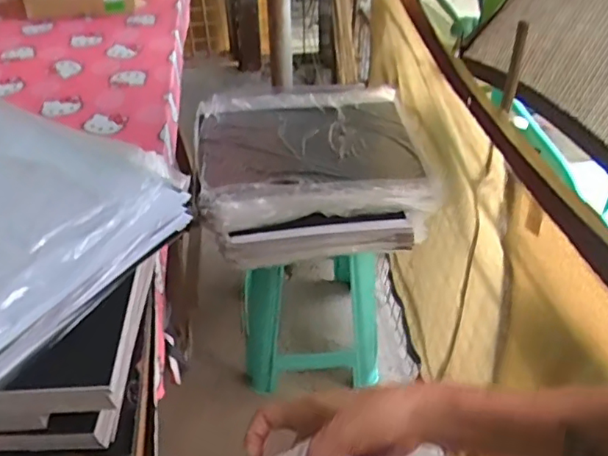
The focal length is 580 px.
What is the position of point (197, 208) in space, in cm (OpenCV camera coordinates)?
(-23.4, -4.3, 126.7)

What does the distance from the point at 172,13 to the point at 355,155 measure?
672 millimetres

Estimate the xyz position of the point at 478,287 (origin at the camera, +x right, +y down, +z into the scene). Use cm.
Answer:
(34.7, 11.7, 114.8)

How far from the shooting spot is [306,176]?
1.302 meters

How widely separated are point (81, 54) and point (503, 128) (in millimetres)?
978

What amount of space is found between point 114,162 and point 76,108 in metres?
0.570

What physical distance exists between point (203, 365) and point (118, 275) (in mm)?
1198

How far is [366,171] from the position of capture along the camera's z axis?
1.484 meters

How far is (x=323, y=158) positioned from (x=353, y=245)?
26.1 centimetres

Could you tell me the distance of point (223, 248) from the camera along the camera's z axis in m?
1.244

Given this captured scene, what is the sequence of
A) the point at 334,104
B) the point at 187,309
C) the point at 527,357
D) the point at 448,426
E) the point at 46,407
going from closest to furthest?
the point at 448,426
the point at 46,407
the point at 527,357
the point at 334,104
the point at 187,309

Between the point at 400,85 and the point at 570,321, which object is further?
the point at 400,85

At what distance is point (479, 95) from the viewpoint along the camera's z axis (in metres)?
1.101

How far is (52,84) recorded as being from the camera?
125.9cm

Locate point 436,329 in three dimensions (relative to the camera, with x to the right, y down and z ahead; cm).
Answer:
(32.4, 24.9, 141.6)

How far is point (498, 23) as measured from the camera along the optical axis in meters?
1.338

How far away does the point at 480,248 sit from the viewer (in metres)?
1.145

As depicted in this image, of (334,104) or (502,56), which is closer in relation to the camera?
(502,56)

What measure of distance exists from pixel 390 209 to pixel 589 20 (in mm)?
537

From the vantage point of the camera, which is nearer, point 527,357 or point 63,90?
point 527,357

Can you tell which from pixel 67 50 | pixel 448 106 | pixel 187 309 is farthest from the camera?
pixel 187 309

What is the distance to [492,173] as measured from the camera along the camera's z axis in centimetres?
107.3

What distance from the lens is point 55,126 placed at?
0.757 metres
